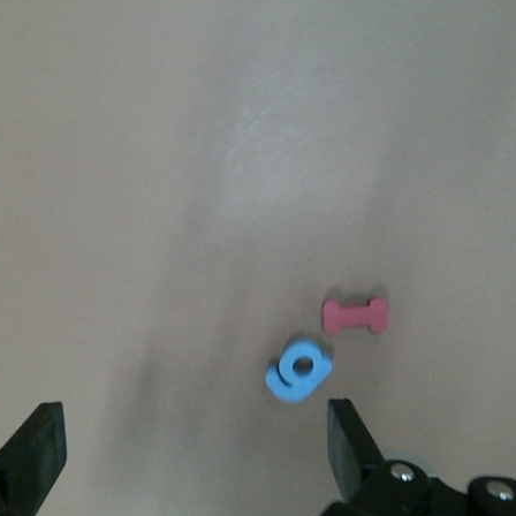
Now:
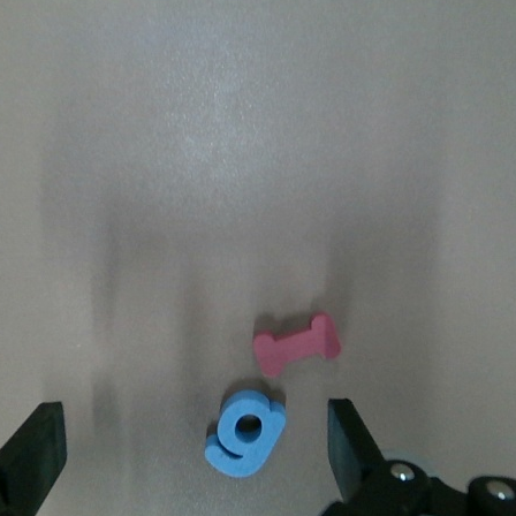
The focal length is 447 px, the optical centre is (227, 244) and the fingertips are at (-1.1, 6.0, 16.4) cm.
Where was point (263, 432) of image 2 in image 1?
[313, 372]
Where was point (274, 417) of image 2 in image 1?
[323, 363]
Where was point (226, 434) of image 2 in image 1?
[285, 367]
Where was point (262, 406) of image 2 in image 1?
[317, 352]
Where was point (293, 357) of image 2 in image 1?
[349, 323]
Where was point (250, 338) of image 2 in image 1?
[320, 302]
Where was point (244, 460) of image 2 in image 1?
[294, 389]
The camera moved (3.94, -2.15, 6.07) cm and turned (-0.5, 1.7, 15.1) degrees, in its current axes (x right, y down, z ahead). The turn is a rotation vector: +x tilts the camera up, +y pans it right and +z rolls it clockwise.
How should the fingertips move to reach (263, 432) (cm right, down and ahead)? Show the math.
In image 1: (313, 372)
Lens distortion: small
With the camera's turn undone = (313, 372) rotated by (0.5, -1.7, -15.1) degrees = (329, 342)
Disparity in y = 342 − 432 = -90 px
Pixels from centre = 342 − 244 = 98 px
Depth = (focal length × move down − pixels from centre × move ahead) ÷ disparity = (447 × (-2.15) − 98 × 6.07) ÷ (-90) = (-961.05 − 594.86) ÷ (-90) = -1555.91 ÷ (-90) = 17.3 cm
Right of the camera = (x − centre x) × depth ÷ focal length = (263 − 227) × 17.3 ÷ 447 = 1.4 cm
Down from the camera = (y − centre y) × depth ÷ focal length = (432 − 244) × 17.3 ÷ 447 = 7.3 cm
Offset = (right, down, depth) − fingertips = (1.4, 7.3, 17.3) − (-1.1, 6.0, 16.4) = (2.5, 1.3, 0.9) cm
If I closed now, would that point be between the fingertips? maybe
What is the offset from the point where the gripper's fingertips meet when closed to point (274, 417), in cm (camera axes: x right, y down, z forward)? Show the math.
In image 1: (323, 363)
Lens distortion: small
With the camera's turn undone = (323, 363) rotated by (0.5, -1.7, -15.1) degrees = (336, 331)
Disparity in y = 331 − 417 = -86 px
Pixels from centre = 331 − 244 = 87 px
Depth = (focal length × move down − pixels from centre × move ahead) ÷ disparity = (447 × (-2.15) − 87 × 6.07) ÷ (-86) = (-961.05 − 528.09) ÷ (-86) = -1489.14 ÷ (-86) = 17.3 cm
Right of the camera = (x − centre x) × depth ÷ focal length = (274 − 227) × 17.3 ÷ 447 = 1.8 cm
Down from the camera = (y − centre y) × depth ÷ focal length = (417 − 244) × 17.3 ÷ 447 = 6.7 cm
Offset = (right, down, depth) − fingertips = (1.8, 6.7, 17.3) − (-1.1, 6.0, 16.4) = (2.9, 0.7, 0.9) cm
If I closed now, would that point be between the fingertips? maybe
